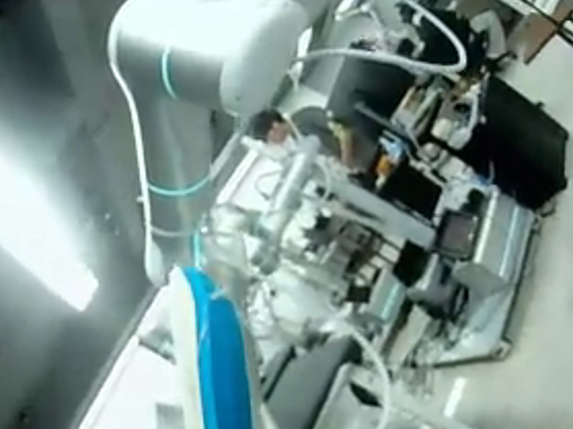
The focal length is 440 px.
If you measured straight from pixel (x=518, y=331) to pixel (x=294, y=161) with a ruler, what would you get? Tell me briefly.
Around 1.23 meters.
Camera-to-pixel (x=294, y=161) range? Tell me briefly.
Approximately 1.94 meters.
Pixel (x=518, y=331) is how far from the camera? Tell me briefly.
Looks like 1.63 meters.
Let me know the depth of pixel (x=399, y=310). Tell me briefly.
3.26 meters.
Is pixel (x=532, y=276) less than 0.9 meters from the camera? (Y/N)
N
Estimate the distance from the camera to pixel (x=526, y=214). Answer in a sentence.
Pixel (x=526, y=214) sits about 1.91 meters away.
